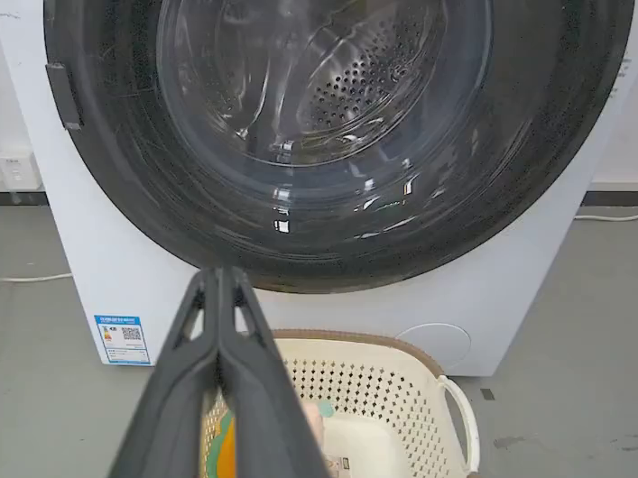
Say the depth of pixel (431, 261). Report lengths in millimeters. 508
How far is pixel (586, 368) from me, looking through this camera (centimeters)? 79.0
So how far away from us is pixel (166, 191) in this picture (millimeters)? 456
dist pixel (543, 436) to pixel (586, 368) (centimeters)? 17.6
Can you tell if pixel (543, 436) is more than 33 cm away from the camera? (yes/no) yes
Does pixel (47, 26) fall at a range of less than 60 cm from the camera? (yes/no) yes
